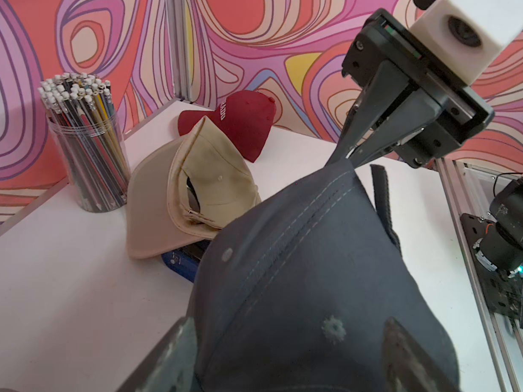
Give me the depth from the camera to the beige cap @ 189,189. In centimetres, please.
About 47.8 centimeters
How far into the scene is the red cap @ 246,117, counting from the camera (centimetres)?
About 61.2 centimeters
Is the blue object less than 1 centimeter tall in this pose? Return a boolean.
False
